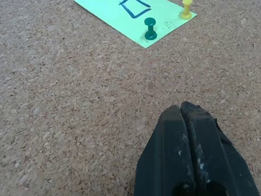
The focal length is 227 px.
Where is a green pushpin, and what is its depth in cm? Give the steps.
Location: (149, 28)
Endpoints: (150, 18), (150, 39)
Apparent span = 39 - 18 = 21 px
Actual span ≈ 1.4 cm
Distance from the camera = focal length * actual span / apparent span = 227 * 1.4 / 21 = 15.1 cm
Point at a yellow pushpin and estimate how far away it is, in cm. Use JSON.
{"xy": [186, 9], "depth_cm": 15.5}
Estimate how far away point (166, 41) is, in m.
0.14
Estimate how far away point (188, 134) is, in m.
0.07
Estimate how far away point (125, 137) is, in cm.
10.1
